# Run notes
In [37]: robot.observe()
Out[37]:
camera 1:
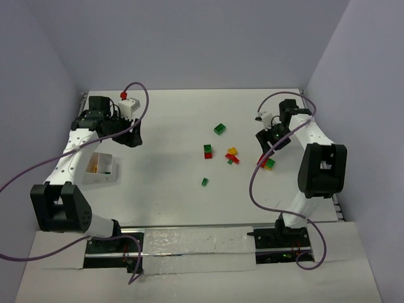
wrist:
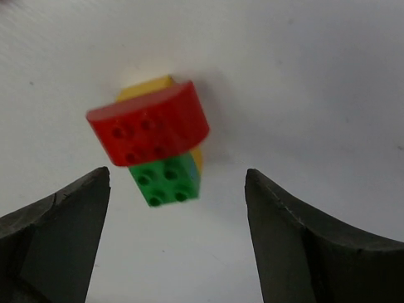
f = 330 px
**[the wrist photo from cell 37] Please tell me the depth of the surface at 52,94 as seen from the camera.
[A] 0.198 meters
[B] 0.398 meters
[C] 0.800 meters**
A

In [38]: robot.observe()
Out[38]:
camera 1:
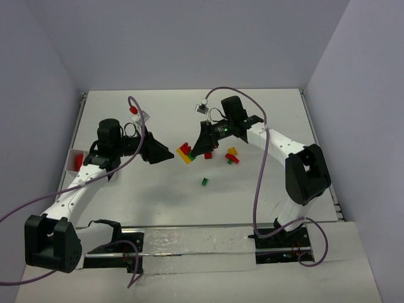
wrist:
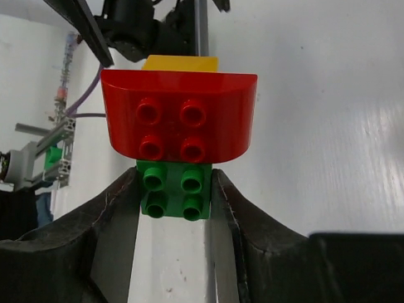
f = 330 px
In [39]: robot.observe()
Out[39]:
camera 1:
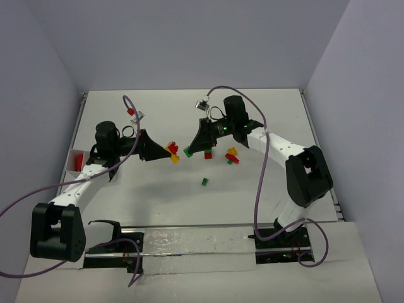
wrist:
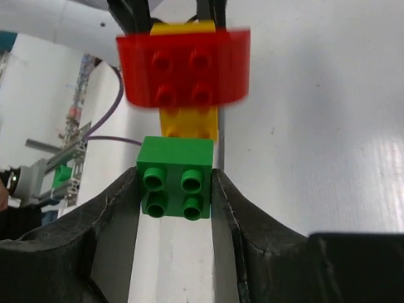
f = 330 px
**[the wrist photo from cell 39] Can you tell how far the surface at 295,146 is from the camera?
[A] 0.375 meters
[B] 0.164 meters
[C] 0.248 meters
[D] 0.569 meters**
A

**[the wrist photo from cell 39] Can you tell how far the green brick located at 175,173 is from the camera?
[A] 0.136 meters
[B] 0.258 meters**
A

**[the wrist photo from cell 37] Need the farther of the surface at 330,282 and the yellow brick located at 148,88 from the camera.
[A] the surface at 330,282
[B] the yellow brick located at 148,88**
B

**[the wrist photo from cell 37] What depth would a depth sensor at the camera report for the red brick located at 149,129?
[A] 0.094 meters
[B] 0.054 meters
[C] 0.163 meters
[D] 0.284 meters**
C

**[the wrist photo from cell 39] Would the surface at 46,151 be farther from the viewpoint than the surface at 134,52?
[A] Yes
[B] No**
A

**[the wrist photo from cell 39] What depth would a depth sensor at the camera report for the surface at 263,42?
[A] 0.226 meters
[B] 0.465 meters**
B

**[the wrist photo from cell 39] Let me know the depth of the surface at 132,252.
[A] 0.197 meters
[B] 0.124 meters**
B

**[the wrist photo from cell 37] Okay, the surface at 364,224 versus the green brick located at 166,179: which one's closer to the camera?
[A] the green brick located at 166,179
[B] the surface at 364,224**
A

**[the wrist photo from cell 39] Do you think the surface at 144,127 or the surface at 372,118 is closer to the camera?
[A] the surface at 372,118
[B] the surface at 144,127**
A

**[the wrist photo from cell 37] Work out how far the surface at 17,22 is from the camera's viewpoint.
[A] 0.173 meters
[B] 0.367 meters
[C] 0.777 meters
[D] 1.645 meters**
A

